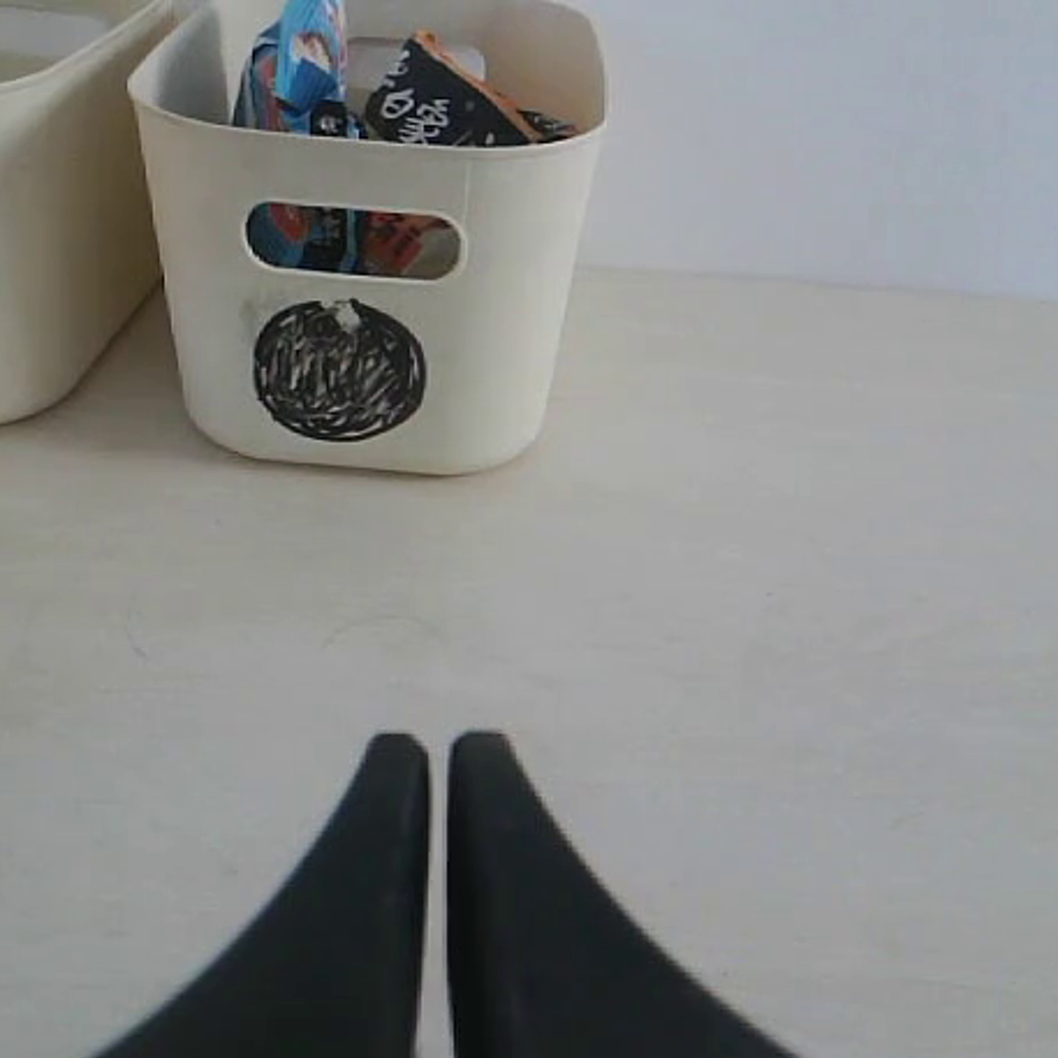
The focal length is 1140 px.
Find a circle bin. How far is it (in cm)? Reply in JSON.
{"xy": [468, 336], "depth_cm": 42.9}
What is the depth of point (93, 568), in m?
0.42
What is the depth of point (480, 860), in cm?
9.0
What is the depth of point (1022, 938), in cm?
31.4
